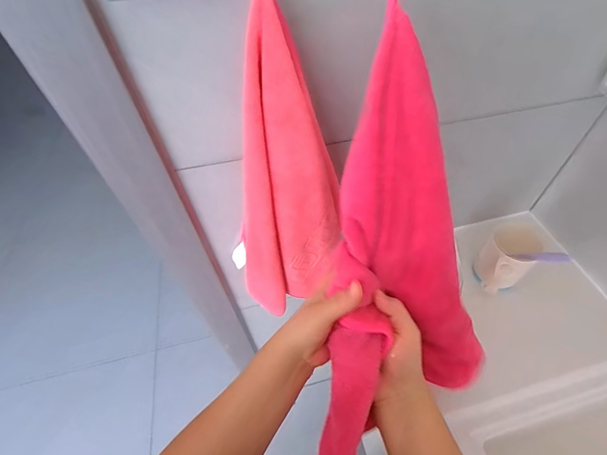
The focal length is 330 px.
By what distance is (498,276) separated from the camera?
51.5cm

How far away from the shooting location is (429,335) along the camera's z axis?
1.094 ft

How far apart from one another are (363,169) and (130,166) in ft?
0.806

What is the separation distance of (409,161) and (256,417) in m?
0.292

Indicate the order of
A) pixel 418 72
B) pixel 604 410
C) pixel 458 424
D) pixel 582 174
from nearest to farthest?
pixel 418 72 → pixel 458 424 → pixel 582 174 → pixel 604 410

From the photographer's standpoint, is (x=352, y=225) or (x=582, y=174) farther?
(x=582, y=174)

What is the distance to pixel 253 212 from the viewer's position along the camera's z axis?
42.2 cm

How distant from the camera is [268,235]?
0.438 metres

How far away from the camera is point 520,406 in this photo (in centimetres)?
47.9

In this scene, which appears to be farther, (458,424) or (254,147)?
(458,424)

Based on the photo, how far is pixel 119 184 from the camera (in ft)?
1.194

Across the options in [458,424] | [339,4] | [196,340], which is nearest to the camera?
[339,4]

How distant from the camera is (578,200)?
1.875 ft

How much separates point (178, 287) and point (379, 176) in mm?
1532

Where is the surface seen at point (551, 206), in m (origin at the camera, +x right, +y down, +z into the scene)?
(0.502, -0.042, 0.639)

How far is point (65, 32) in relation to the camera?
0.253 metres

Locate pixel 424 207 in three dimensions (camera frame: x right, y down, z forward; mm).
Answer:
(112, -19, 296)

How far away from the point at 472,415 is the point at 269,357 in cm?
34.3

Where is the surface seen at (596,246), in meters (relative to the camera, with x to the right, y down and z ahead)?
(0.520, 0.033, 0.562)

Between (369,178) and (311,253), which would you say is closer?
(369,178)

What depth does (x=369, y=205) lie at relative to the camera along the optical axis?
0.293 metres

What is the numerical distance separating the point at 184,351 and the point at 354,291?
1.610 metres

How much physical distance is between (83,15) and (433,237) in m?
0.343
